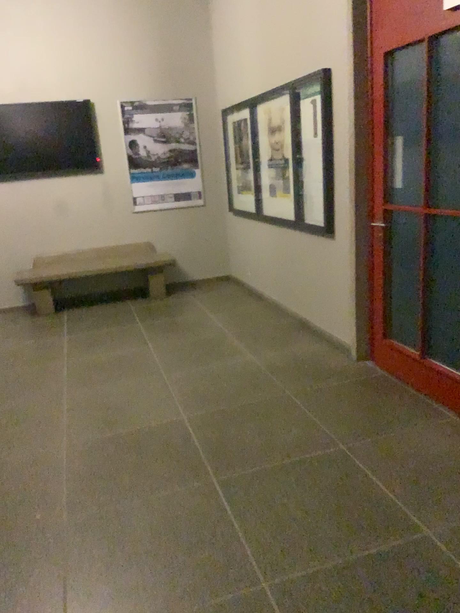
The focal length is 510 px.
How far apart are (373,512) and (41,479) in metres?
1.61

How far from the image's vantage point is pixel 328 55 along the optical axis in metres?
3.47

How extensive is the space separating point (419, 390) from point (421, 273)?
0.73 metres

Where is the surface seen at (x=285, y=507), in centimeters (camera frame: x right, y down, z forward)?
(24, 89, 221)

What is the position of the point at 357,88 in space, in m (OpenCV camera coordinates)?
(0.79, -1.30, 3.17)

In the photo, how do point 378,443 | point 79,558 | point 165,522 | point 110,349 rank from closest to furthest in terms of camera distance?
point 79,558
point 165,522
point 378,443
point 110,349

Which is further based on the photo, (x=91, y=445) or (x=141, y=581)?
(x=91, y=445)

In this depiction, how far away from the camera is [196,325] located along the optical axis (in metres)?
4.69

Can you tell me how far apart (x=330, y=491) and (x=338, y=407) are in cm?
79

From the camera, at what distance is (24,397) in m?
3.54

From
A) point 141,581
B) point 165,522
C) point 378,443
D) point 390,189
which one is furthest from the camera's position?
point 390,189

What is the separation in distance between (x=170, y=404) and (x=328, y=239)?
5.49 feet

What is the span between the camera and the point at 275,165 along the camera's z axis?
4.56 metres

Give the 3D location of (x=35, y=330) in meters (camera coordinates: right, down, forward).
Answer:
(-1.87, 0.30, 4.99)

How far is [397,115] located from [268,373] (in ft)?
6.14

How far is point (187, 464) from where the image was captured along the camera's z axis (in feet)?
8.49

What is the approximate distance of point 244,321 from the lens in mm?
4703

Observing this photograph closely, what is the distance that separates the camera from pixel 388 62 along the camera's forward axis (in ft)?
10.6

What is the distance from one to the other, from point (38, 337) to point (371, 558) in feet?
12.2

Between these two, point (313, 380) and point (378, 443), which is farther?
point (313, 380)

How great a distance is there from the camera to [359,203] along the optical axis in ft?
11.0

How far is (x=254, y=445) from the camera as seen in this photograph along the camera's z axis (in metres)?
2.71

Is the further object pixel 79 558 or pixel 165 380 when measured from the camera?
pixel 165 380
